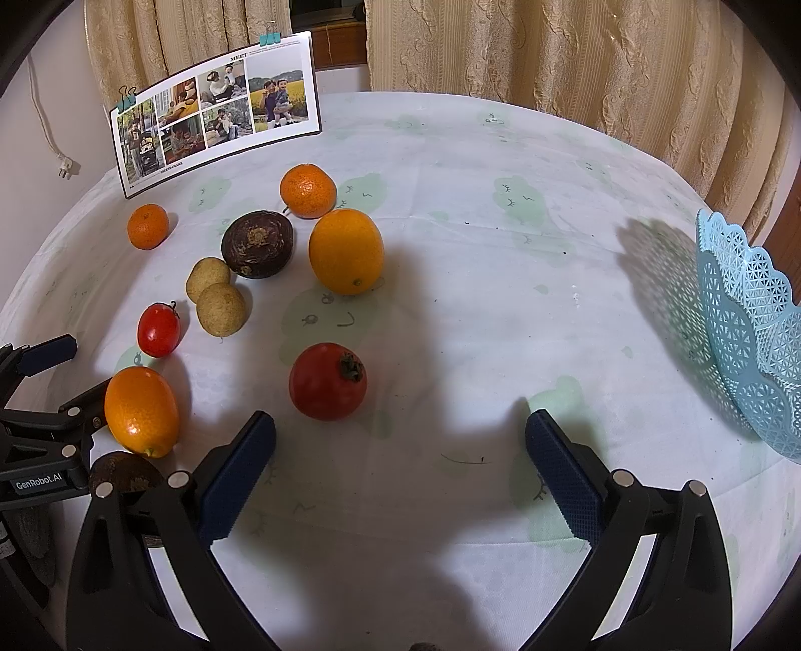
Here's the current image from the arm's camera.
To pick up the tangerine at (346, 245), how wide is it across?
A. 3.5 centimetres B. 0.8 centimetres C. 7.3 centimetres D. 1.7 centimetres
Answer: A.
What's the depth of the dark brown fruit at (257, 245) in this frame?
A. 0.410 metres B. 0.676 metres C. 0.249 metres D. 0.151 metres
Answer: D.
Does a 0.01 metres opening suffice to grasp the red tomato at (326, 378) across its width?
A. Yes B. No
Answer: B.
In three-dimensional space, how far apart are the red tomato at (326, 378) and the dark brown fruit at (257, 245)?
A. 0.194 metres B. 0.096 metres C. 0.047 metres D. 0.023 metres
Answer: B.
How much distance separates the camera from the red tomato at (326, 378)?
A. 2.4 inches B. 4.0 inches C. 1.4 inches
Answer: B.
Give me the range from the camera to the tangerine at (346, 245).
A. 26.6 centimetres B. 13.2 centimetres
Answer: B.
